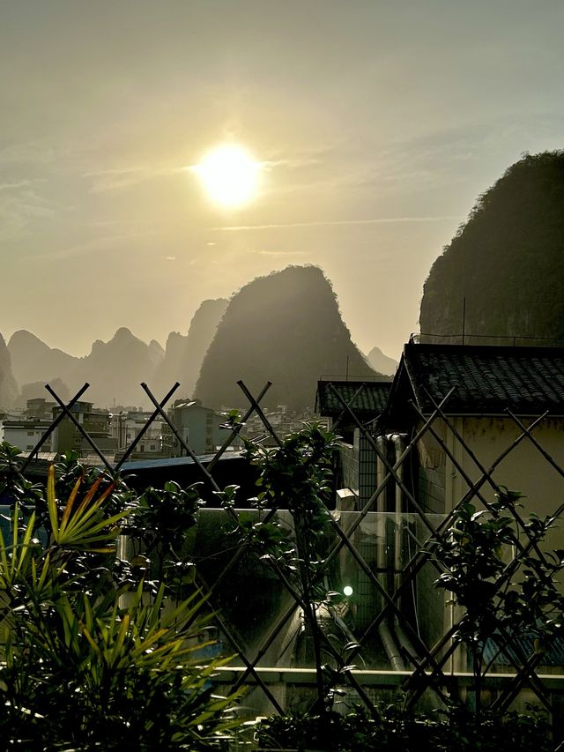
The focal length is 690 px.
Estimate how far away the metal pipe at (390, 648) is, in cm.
295.8
